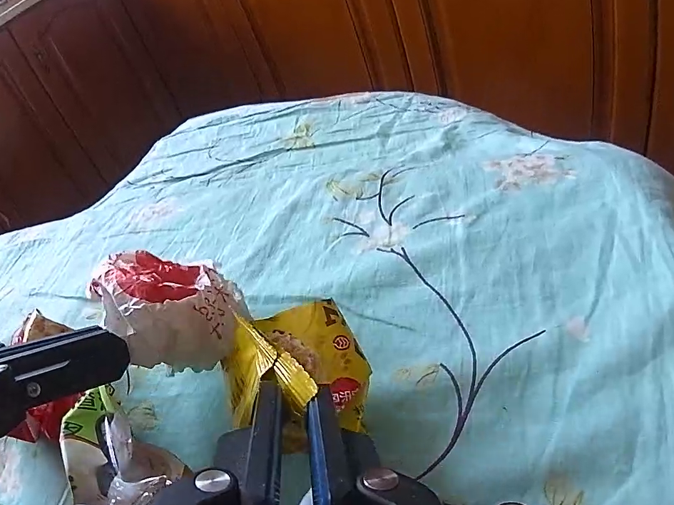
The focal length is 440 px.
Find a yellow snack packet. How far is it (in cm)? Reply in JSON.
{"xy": [309, 347], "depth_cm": 13.8}
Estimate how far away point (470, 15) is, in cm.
57.8
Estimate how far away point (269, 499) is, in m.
0.073
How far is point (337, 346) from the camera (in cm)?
14.1
